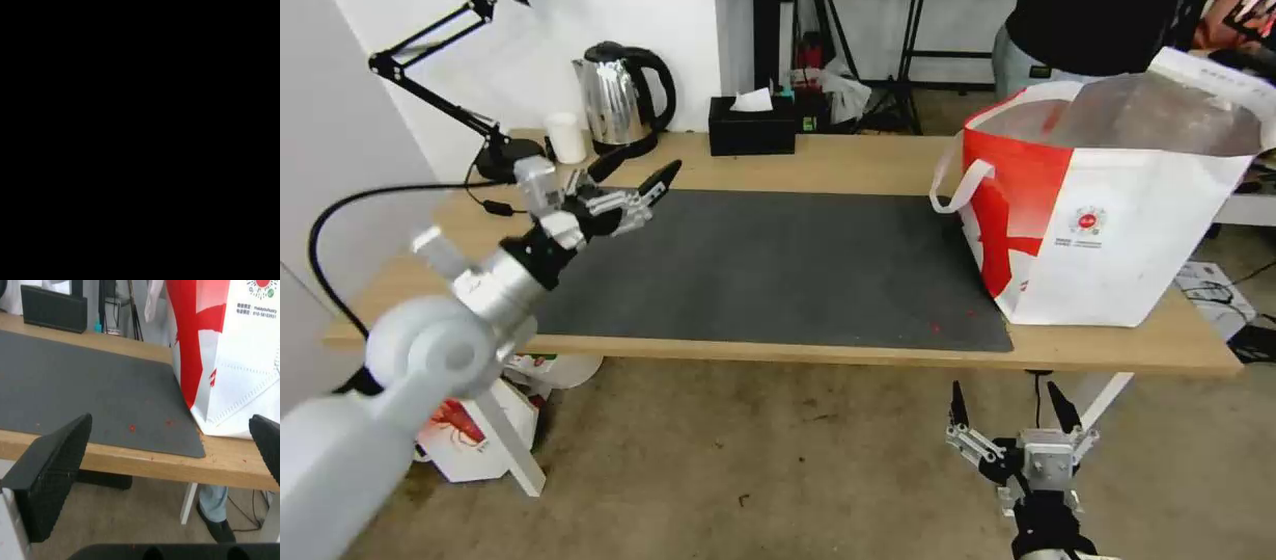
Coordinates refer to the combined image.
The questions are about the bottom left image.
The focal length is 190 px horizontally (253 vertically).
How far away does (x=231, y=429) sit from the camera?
303mm

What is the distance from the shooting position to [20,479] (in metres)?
0.071

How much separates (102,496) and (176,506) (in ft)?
1.664

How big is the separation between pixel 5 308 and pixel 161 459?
89.7cm

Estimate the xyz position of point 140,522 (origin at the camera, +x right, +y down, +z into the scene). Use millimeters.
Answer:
(6, 482, 1189)

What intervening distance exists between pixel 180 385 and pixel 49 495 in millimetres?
315

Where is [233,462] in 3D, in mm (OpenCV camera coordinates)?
(136, 46, 264)

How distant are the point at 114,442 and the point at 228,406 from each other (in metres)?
0.184

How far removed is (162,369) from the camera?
56.9cm

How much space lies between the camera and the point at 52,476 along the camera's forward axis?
8.0cm

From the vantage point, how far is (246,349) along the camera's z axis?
0.891ft

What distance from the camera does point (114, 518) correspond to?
3.867 feet

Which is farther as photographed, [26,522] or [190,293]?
[190,293]

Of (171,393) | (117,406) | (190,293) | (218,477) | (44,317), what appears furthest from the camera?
(44,317)

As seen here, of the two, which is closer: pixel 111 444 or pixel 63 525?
pixel 111 444

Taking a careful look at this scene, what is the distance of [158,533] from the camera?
115.0 cm

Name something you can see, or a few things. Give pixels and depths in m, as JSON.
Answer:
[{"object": "mat", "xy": [64, 380], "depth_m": 0.391}]

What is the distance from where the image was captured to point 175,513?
4.195 ft
